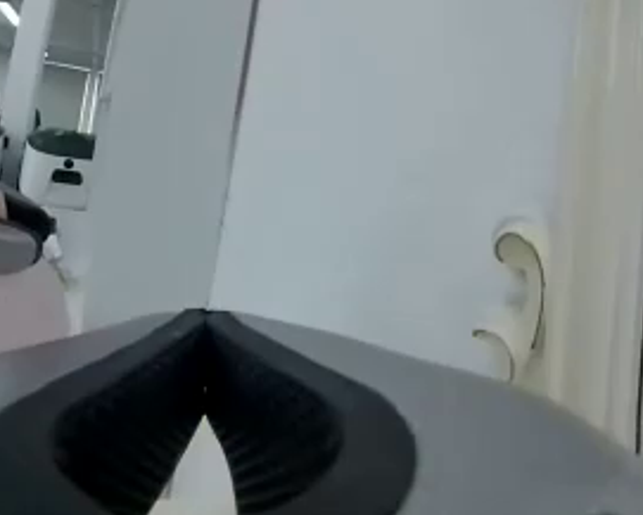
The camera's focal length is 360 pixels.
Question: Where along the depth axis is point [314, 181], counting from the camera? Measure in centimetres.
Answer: 44.1 cm

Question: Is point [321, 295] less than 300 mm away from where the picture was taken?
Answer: no

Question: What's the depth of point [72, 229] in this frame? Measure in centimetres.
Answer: 98.4 cm

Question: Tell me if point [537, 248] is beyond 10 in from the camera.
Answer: no

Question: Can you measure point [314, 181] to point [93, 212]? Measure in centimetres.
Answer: 37.8 cm

